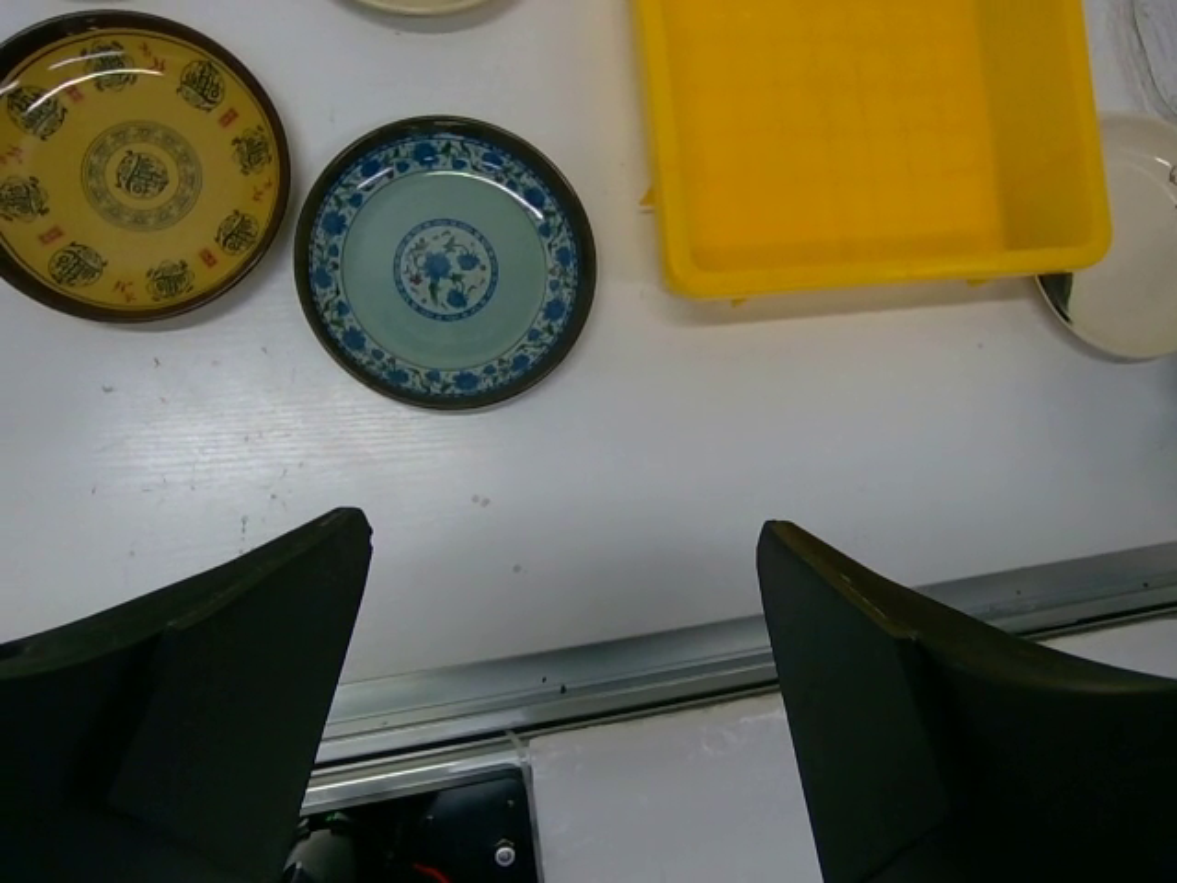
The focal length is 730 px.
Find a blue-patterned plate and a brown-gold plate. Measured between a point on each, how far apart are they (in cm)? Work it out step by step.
Blue-patterned plate: at (447, 252), depth ≈ 37.8 cm
Brown-gold plate: at (144, 155), depth ≈ 35.4 cm
Difference in the image plane ≈ 15.3 cm
Depth difference = 37.8 − 35.4 = 2.4 cm
Distance = √(difference in the image plane² + depth difference²) = √(15.3² + 2.4²) = 15.5 cm
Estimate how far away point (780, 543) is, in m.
0.132
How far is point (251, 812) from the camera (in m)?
0.101
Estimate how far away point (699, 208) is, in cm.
40.5
